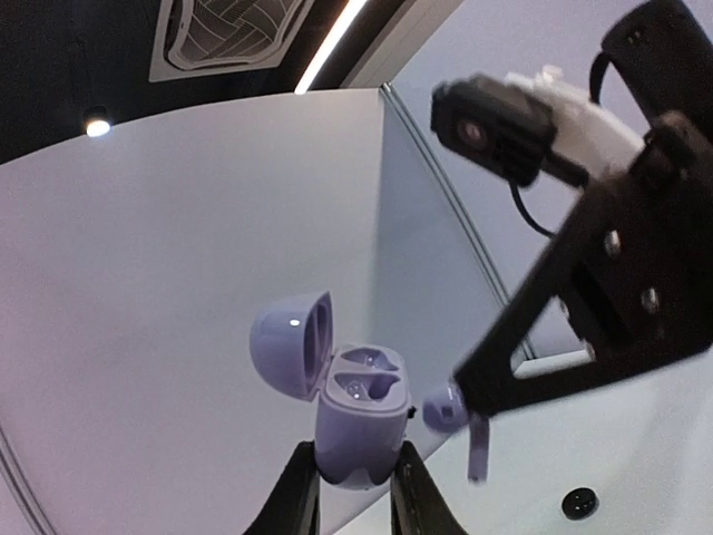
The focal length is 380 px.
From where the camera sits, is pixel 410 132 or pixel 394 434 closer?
pixel 394 434

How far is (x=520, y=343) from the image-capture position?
3.85 inches

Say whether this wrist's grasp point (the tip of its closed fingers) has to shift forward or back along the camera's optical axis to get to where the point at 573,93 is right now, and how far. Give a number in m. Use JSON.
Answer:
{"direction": "forward", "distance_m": 0.030}

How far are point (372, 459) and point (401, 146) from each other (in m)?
1.060

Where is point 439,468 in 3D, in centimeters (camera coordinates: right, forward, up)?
(17.6, 69.1, -42.3)

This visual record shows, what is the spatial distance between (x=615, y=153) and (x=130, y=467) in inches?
28.21

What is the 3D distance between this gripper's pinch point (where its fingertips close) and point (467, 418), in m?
0.034

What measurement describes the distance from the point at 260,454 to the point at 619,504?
581 millimetres

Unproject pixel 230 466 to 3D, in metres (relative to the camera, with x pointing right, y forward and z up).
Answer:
(-0.217, 0.579, -0.358)

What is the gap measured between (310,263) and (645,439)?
70.3 cm

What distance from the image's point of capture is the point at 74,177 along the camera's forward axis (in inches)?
23.30

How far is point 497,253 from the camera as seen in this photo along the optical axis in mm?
1032

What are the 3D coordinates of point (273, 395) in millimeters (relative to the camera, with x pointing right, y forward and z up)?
(-148, 665, -245)

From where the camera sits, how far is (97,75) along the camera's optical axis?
171.5 centimetres

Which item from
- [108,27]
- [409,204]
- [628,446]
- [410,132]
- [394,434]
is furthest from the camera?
[108,27]

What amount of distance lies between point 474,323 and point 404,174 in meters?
0.446

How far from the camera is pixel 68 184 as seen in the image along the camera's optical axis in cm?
58.2

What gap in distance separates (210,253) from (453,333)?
607 mm

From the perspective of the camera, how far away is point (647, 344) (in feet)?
0.274

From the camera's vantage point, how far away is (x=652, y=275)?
3.46 inches

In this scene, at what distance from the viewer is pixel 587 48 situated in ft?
2.062

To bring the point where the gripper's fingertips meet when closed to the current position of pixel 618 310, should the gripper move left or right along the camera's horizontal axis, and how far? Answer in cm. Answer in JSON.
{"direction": "right", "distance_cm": 8.2}

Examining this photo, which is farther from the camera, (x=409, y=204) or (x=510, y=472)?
(x=409, y=204)

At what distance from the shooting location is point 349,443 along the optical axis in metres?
0.075

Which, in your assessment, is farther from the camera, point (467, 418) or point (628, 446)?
point (628, 446)

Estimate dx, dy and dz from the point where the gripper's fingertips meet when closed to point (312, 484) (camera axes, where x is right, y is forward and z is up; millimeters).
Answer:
(-10, -12, -1)

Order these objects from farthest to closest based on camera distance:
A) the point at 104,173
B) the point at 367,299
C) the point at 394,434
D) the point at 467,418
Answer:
the point at 367,299, the point at 104,173, the point at 467,418, the point at 394,434
